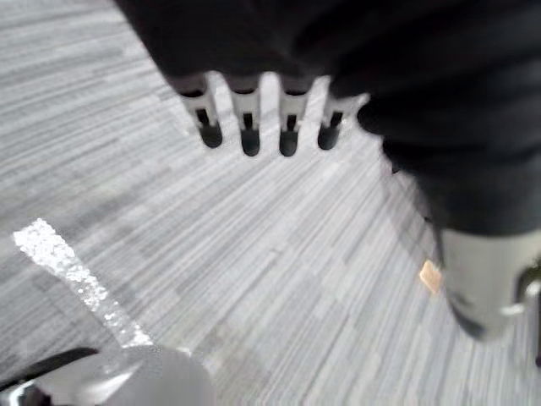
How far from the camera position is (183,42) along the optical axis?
0.060 m

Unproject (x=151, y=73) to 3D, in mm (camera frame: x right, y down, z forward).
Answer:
(-251, -271, 506)

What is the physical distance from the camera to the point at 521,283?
0.097m

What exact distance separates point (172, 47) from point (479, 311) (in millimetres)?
155

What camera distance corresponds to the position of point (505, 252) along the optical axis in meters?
0.086

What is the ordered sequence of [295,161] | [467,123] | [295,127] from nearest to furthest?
1. [467,123]
2. [295,127]
3. [295,161]

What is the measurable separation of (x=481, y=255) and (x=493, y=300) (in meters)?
0.034

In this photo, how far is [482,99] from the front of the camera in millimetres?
39

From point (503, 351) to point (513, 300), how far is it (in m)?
1.002

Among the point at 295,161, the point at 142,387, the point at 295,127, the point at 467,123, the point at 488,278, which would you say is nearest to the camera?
the point at 467,123

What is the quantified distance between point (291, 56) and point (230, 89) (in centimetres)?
4.3

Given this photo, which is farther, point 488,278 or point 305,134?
point 305,134

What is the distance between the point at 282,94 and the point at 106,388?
356 millimetres

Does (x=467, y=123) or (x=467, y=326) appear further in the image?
(x=467, y=326)

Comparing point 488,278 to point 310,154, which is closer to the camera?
point 488,278

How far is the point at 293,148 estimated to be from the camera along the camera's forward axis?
16.4 cm

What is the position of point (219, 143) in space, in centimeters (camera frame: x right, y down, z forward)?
(-3.4, -3.8, 14.7)

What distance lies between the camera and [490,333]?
0.126m

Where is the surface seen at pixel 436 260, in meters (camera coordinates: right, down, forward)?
(0.482, 0.155, 0.778)

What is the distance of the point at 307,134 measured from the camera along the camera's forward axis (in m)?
0.699

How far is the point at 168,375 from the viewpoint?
0.318 m

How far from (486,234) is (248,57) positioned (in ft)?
0.289

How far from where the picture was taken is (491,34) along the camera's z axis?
0.033 metres
